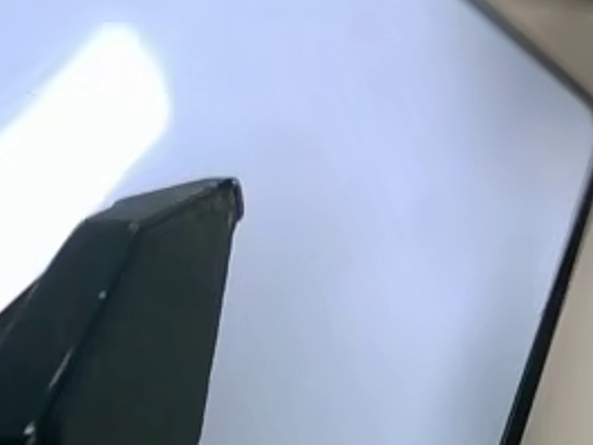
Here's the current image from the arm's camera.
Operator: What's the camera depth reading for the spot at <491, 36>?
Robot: 26.2 centimeters.
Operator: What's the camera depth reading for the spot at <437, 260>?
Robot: 21.9 centimeters.
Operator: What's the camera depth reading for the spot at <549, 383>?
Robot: 20.9 centimeters.
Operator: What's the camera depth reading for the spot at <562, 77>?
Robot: 27.3 centimeters.
